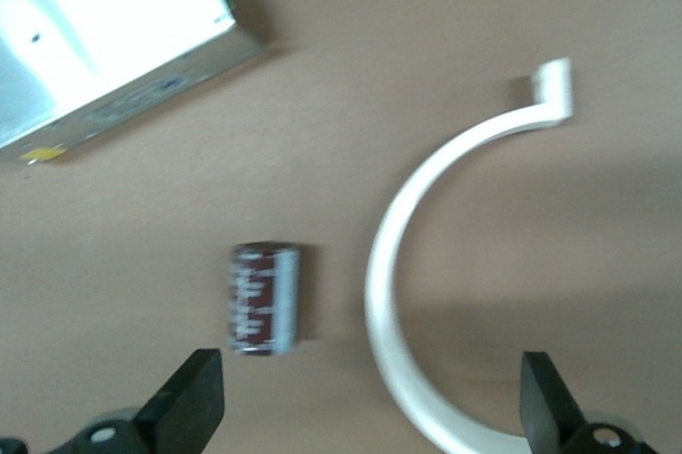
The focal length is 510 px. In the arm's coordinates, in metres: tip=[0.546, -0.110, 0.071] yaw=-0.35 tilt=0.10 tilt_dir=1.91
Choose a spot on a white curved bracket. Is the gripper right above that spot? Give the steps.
White curved bracket: pixel (384, 301)
Going straight down, the gripper lands at: (388, 330)
Gap right in the image ≈ -0.001 m
Gap up in the image ≈ 0.012 m
Image right, in the arm's axes = (cos(yaw), sin(yaw)) = (cos(-0.35), sin(-0.35)) = (0.939, -0.343)
Image up, in the arm's axes = (-sin(yaw), cos(yaw)) = (0.343, 0.939)
Move = gap right × image right + gap up × image up = -0.001 × (0.939, -0.343) + 0.012 × (0.343, 0.939) = (0.003, 0.012) m
Goal = tip + move = (0.546, -0.110) + (0.003, 0.012) = (0.549, -0.098) m
Distance to move = √(0.003² + 0.012²) = 0.012 m
Lined up (within 0.02 m)? 0.012 < 0.02, so yes
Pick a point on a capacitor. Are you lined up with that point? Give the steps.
Capacitor: pixel (265, 297)
Going straight down, the gripper lands at: (388, 330)
Gap right in the image ≈ -0.052 m
Gap up in the image ≈ 0.015 m
Image right, in the arm's axes = (cos(yaw), sin(yaw)) = (cos(-0.35), sin(-0.35)) = (0.939, -0.343)
Image up, in the arm's axes = (-sin(yaw), cos(yaw)) = (0.343, 0.939)
Move = gap right × image right + gap up × image up = -0.052 × (0.939, -0.343) + 0.015 × (0.343, 0.939) = (-0.044, 0.032) m
Goal = tip + move = (0.546, -0.110) + (-0.044, 0.032) = (0.502, -0.078) m
Distance to move = √((-0.044)² + 0.032²) = 0.054 m
Lined up (within 0.02 m)? 0.054 ≥ 0.02, so no
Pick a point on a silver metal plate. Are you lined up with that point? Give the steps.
Silver metal plate: pixel (87, 13)
Going straight down, the gripper lands at: (388, 330)
Gap right in the image ≈ -0.120 m
Gap up in the image ≈ 0.136 m
Image right, in the arm's axes = (cos(yaw), sin(yaw)) = (cos(-0.35), sin(-0.35)) = (0.939, -0.343)
Image up, in the arm's axes = (-sin(yaw), cos(yaw)) = (0.343, 0.939)
Move = gap right × image right + gap up × image up = -0.120 × (0.939, -0.343) + 0.136 × (0.343, 0.939) = (-0.066, 0.169) m
Goal = tip + move = (0.546, -0.110) + (-0.066, 0.169) = (0.480, 0.059) m
Distance to move = √((-0.066)² + 0.169²) = 0.181 m
Lined up (within 0.02 m)? 0.181 ≥ 0.02, so no
